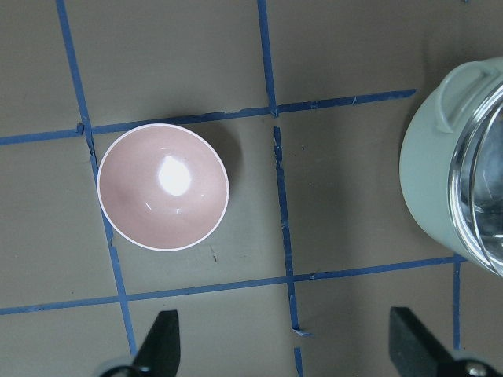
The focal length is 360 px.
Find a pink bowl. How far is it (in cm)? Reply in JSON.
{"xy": [163, 181], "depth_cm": 47.2}
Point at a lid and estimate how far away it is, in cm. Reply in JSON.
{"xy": [474, 143], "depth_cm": 35.0}
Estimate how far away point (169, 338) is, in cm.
13.2
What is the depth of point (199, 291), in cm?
51.5
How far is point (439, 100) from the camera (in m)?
0.350
